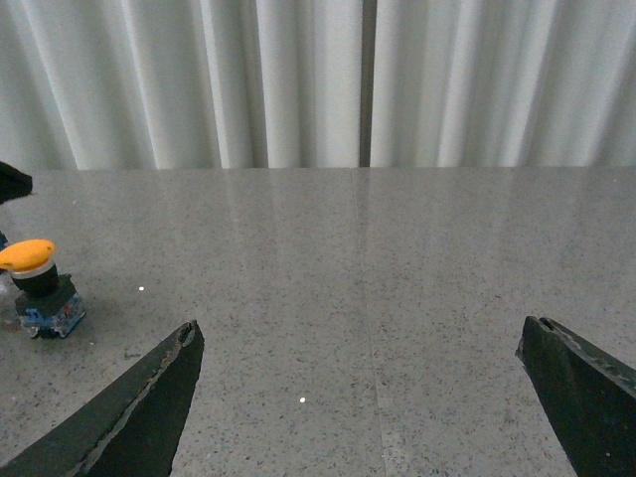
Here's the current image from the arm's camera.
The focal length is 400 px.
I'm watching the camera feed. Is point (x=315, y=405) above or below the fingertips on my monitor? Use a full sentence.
In the picture, point (x=315, y=405) is below the fingertips.
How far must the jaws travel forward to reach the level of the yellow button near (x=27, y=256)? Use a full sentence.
In the pointing direction, the distance still to close between the jaws and the yellow button near (x=27, y=256) is 17.3cm.
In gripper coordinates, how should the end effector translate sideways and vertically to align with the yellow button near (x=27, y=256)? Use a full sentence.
The alignment correction needed for the yellow button near (x=27, y=256) in gripper coordinates is 22.7cm to the left and 8.6cm down.
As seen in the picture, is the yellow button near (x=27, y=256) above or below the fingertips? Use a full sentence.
In the picture, the yellow button near (x=27, y=256) is above the fingertips.
